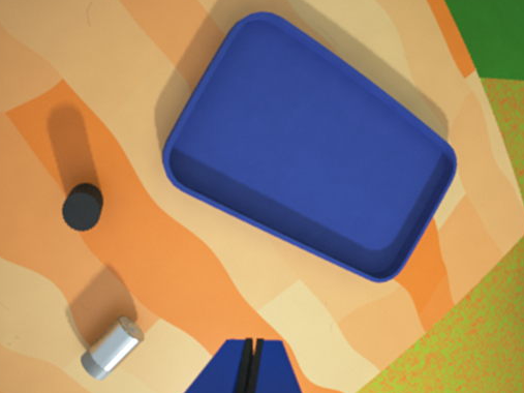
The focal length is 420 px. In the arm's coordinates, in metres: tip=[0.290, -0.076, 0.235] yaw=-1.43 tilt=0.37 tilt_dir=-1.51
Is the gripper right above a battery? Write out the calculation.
Battery: pixel (112, 348)
Going straight down, the gripper lands at: (175, 176)
Gap right in the image ≈ -0.063 m
Gap up in the image ≈ -0.117 m
Image right, in the arm's axes = (cos(yaw), sin(yaw)) = (cos(-1.43), sin(-1.43)) = (0.140, -0.990)
Image up, in the arm's axes = (-sin(yaw), cos(yaw)) = (0.990, 0.140)
Move = gap right × image right + gap up × image up = -0.063 × (0.140, -0.990) + (-0.117) × (0.990, 0.140) = (-0.125, 0.046) m
New position = tip + move = (0.290, -0.076) + (-0.125, 0.046) = (0.165, -0.030) m
Length of the move = √((-0.125)² + 0.046²) = 0.133 m
Lined up (within 0.02 m)? 0.133 ≥ 0.02, so no
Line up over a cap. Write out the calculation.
Cap: pixel (83, 207)
Going straight down, the gripper lands at: (175, 176)
Gap right in the image ≈ -0.063 m
Gap up in the image ≈ -0.008 m
Image right, in the arm's axes = (cos(yaw), sin(yaw)) = (cos(-1.43), sin(-1.43)) = (0.140, -0.990)
Image up, in the arm's axes = (-sin(yaw), cos(yaw)) = (0.990, 0.140)
Move = gap right × image right + gap up × image up = -0.063 × (0.140, -0.990) + (-0.008) × (0.990, 0.140) = (-0.017, 0.061) m
New position = tip + move = (0.290, -0.076) + (-0.017, 0.061) = (0.273, -0.015) m
Length of the move = √((-0.017)² + 0.061²) = 0.063 m
Already lined up (within 0.02 m)? 0.063 ≥ 0.02, so no
